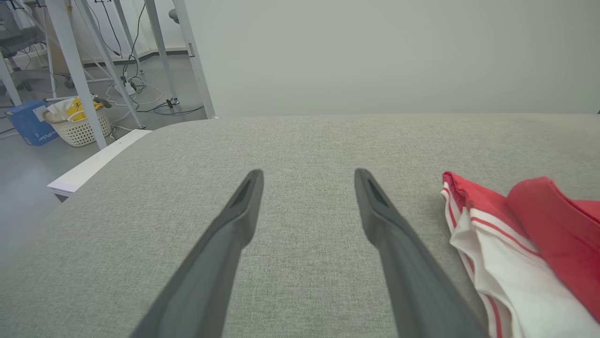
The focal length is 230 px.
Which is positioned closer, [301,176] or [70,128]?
[301,176]

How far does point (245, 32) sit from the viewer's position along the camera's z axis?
577 mm

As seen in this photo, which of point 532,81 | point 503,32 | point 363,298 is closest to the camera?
point 363,298

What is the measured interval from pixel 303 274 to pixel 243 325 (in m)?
0.056

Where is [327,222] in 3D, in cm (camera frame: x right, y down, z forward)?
(2.7, 6.2, 22.3)

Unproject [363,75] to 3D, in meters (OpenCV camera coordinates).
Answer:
(0.171, -0.224, 0.609)

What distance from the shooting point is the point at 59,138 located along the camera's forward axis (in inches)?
52.49

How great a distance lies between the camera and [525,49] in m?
0.531

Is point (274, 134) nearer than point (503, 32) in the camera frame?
Yes

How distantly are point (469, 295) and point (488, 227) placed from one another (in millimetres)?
53

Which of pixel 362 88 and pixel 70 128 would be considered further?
pixel 70 128

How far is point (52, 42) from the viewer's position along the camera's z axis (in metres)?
1.847

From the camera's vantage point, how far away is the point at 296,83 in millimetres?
642

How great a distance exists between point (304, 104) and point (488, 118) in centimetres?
43.4

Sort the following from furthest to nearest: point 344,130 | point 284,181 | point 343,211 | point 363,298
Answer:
point 344,130 → point 284,181 → point 343,211 → point 363,298

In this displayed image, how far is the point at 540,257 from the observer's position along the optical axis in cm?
17.2

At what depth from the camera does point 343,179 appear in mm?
269

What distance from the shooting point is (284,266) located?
193mm

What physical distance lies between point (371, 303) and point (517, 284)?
9.9cm

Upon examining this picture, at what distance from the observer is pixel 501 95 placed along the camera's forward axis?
60.2 cm

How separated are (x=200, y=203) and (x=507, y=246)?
28.6cm

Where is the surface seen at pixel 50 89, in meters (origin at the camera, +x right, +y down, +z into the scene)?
(-2.140, -0.596, 1.847)

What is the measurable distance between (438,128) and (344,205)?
23.3cm
